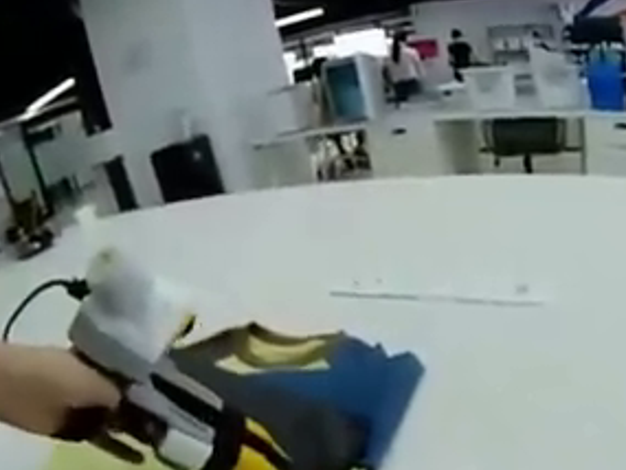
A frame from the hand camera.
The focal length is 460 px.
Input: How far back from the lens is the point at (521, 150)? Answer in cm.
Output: Depth: 299.0cm.
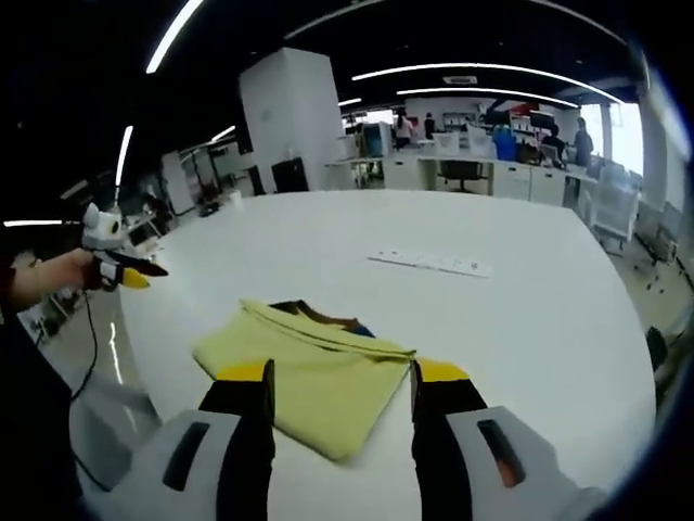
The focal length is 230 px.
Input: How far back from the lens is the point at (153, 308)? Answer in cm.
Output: Depth: 53.9cm.
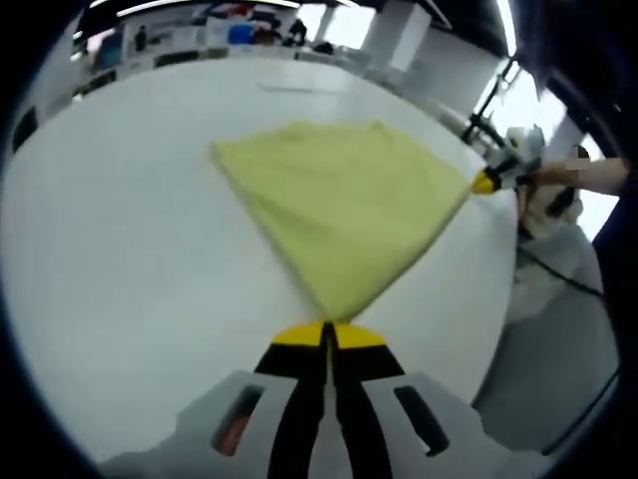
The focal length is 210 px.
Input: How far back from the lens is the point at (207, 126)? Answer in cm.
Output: Depth: 22.6cm.
